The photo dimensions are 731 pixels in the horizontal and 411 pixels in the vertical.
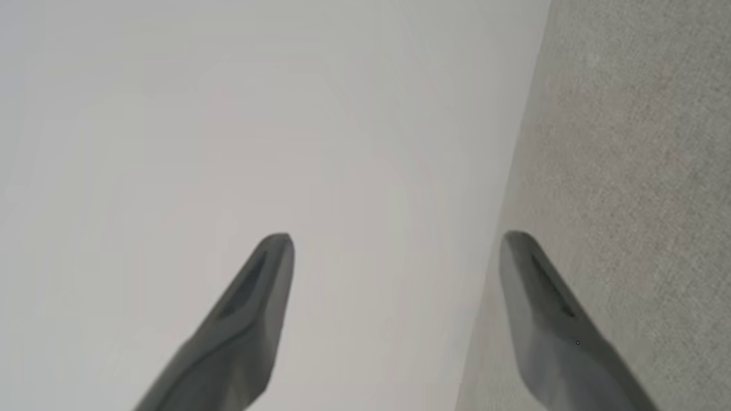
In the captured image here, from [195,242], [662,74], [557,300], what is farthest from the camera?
[195,242]

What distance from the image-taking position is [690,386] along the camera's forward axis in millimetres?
203

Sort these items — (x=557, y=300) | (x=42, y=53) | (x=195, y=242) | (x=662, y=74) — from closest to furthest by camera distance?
1. (x=557, y=300)
2. (x=662, y=74)
3. (x=42, y=53)
4. (x=195, y=242)

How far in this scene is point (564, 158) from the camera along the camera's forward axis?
34.5 centimetres

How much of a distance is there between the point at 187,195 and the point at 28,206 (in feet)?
0.620

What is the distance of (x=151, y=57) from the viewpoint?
0.559 metres

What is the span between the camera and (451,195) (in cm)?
66.6

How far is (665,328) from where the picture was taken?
218 mm

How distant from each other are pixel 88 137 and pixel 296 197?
9.93 inches

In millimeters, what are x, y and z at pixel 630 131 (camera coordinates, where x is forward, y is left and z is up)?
(245, -131, 37)

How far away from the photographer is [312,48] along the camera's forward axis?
21.89 inches

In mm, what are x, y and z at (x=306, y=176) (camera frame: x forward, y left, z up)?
(641, 74, 37)

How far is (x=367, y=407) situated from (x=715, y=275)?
737mm

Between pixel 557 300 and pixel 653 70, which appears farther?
pixel 653 70

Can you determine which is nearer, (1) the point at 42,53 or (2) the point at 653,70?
(2) the point at 653,70

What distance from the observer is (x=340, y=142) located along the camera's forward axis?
24.33 inches

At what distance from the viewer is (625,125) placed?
0.250 metres

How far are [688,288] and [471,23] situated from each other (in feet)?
1.361

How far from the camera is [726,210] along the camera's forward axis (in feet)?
0.592

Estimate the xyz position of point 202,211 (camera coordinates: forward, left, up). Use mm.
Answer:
(657, 207, -7)

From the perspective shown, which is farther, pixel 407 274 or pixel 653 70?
pixel 407 274

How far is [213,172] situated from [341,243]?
191 millimetres

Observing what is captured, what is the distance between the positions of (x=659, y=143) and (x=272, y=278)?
195 millimetres
